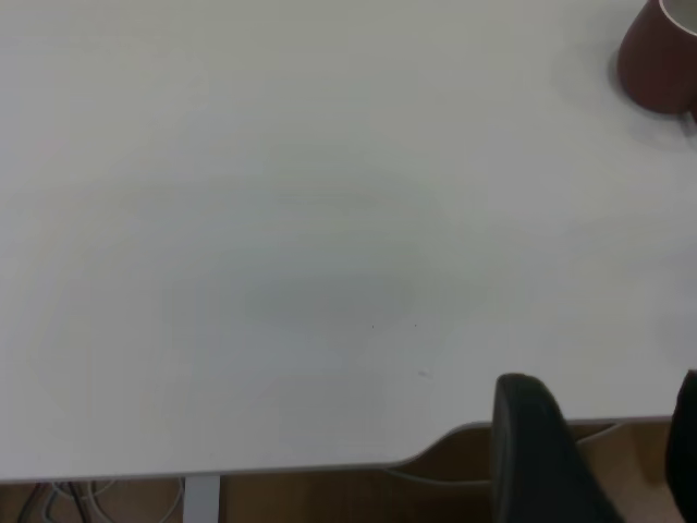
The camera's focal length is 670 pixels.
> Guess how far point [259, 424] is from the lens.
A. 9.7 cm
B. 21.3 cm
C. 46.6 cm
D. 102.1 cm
C.
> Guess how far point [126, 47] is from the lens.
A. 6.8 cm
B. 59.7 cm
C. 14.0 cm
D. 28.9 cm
B.
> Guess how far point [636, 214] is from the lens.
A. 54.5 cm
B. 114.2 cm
A.
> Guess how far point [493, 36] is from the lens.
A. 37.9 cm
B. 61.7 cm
B.
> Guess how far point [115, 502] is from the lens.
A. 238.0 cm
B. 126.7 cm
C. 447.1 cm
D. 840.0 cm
B.
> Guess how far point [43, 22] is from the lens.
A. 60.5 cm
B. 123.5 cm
A.
